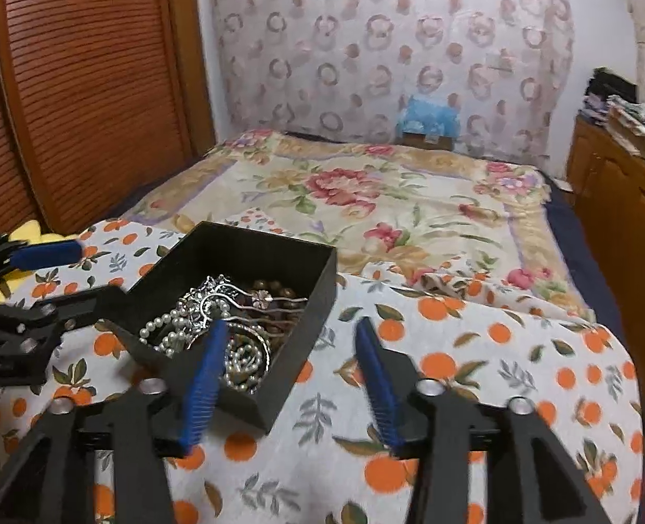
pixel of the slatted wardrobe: (59, 78)
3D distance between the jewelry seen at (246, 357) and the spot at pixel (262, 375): 0.017 m
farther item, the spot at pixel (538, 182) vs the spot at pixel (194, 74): The spot at pixel (194, 74)
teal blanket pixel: Teal blanket not found
